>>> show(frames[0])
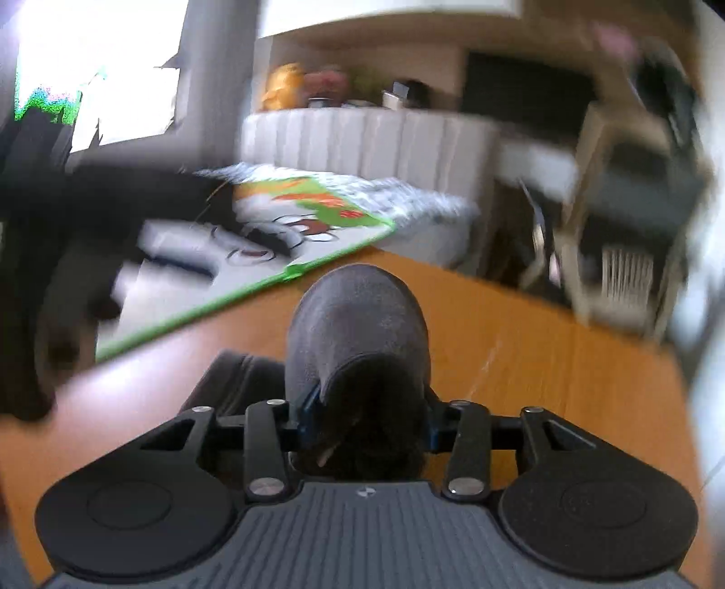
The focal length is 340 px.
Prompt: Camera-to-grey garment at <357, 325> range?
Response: Around 12cm.

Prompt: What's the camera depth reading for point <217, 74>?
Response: Around 194cm.

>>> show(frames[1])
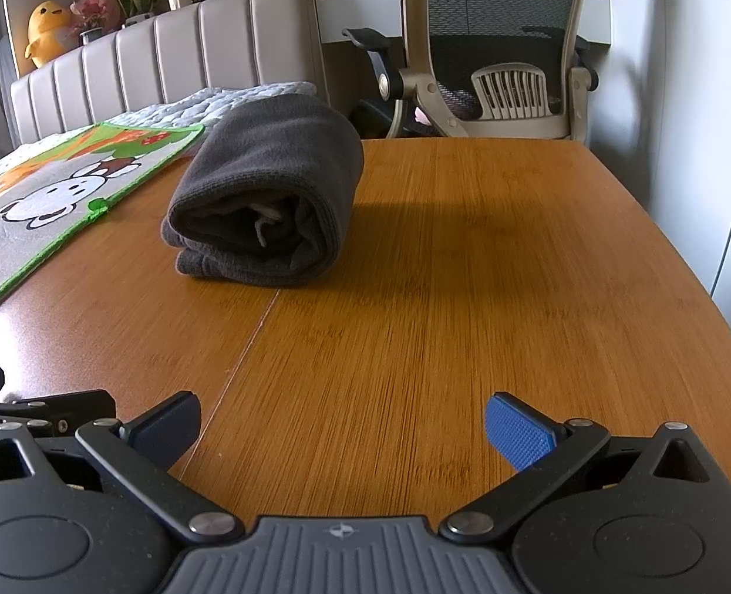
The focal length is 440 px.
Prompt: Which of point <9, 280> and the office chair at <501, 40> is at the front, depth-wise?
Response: Point <9, 280>.

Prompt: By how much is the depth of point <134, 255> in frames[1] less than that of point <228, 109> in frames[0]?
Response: 182cm.

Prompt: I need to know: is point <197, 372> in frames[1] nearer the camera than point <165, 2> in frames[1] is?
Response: Yes.

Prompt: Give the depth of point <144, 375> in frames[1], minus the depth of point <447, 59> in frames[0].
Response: -122cm.

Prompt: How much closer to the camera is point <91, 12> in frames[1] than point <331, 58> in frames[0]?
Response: 52cm.

